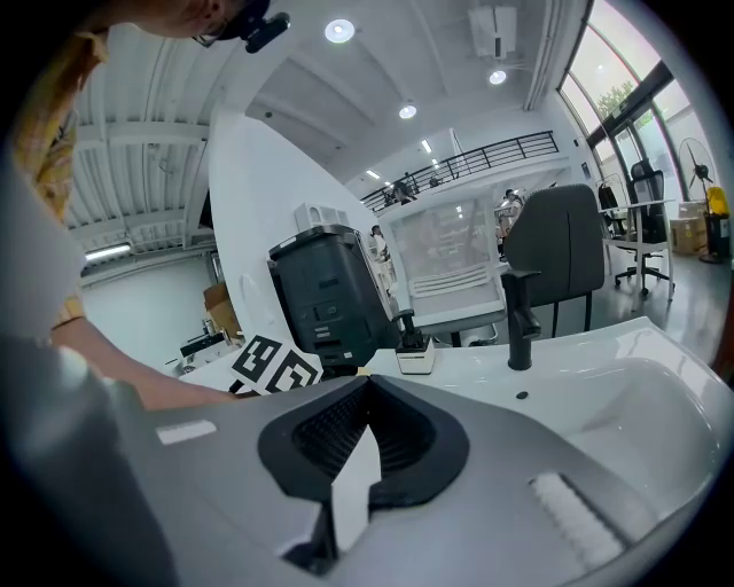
[request] Need depth of the point at [317, 308] from the camera. Report lengths in cm. Leave out the unit.
[reply] 100
[request] Along the viewing direction, how far away is the point at [290, 170] (cm)? Leave out the unit.
[reply] 223
[request] Can you tell how far the point at [520, 355] is from the camera (cm)? Leave out the unit.
[reply] 23
[request] Can you tell me whether the point at [290, 153] or the point at [384, 171] is closer to the camera?
[reply] point at [290, 153]
[request] Check: the point at [282, 167] nearer than 500 cm to camera?
[reply] yes
[request] Please report the distance between the lens and the point at [471, 175]. Report lengths in cm. Leave out the unit.
[reply] 381
[request] I'd like to know the distance between the point at [520, 355] and the point at [290, 170]. Report lengths in cm. Leave out the unit.
[reply] 318
[request] The point at [317, 308] from the point at [471, 175], distance (cm)? Leave out the unit.
[reply] 531
